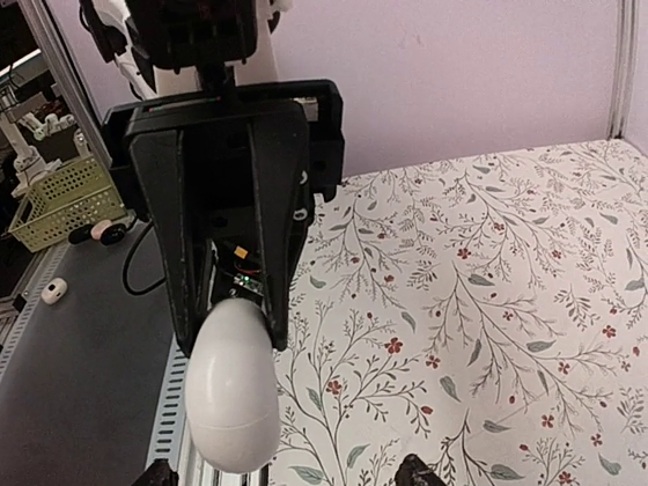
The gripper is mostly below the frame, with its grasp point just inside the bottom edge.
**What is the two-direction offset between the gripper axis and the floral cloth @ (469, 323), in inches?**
right 8.0 inches, then down 4.9 inches

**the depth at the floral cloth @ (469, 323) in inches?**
15.3 inches

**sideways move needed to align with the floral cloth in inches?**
right 8.0 inches

